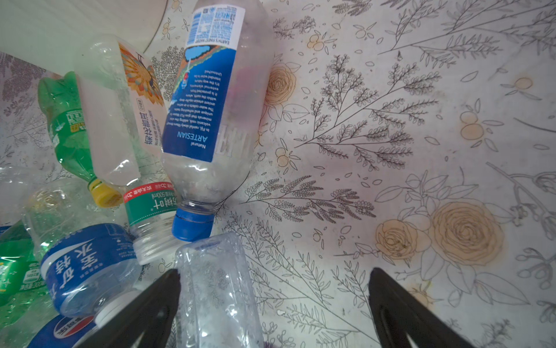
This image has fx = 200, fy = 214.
1. To approach the white cap @ column 109, row 309 from the side facing the blue-capped bottle @ column 211, row 127, do I come in from the right or left, in the camera view?
1. left
2. right
2
2. Is it true or false that the blue-capped bottle @ column 211, row 127 lies on the side of the white cap @ column 109, row 309 opposite the left?
1. false
2. true
2
3. Discarding the one that sits lower in the picture, which of the green bottle @ column 58, row 93 or the white cap @ column 109, row 309 is kept?
1. the green bottle
2. the white cap
1
